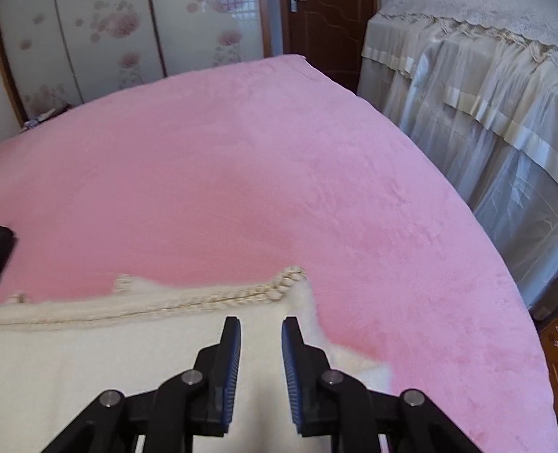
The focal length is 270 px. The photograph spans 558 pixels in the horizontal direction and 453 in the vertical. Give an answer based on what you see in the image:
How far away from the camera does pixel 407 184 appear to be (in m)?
0.338

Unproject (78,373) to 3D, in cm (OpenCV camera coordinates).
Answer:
(-17.7, 12.6, 16.5)

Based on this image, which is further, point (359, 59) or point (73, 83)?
point (359, 59)

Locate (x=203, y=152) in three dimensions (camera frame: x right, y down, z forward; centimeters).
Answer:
(-12.5, -12.6, 43.4)

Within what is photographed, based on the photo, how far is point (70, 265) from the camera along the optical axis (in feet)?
0.904

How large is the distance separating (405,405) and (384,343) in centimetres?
15.1

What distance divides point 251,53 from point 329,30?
0.996m

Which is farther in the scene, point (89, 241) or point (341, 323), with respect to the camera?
point (89, 241)

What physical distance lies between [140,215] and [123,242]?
4.8 centimetres

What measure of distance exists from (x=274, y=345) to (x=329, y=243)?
12.3 centimetres

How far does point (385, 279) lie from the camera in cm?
24.0

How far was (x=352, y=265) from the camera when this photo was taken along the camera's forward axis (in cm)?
25.4

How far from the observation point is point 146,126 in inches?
23.28

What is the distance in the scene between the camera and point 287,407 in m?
0.158

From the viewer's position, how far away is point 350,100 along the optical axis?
57.3cm

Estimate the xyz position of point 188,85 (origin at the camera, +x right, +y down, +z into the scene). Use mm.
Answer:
(-316, -523, 856)

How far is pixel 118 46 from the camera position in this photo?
1.338 meters

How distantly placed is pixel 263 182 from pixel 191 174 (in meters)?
0.117

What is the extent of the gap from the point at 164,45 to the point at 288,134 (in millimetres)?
1665

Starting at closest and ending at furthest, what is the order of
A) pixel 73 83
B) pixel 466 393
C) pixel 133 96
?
pixel 466 393 < pixel 133 96 < pixel 73 83

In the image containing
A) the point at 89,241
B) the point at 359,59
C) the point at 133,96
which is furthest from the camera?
the point at 359,59

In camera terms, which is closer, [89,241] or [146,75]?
[89,241]

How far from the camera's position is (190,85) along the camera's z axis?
0.854 metres
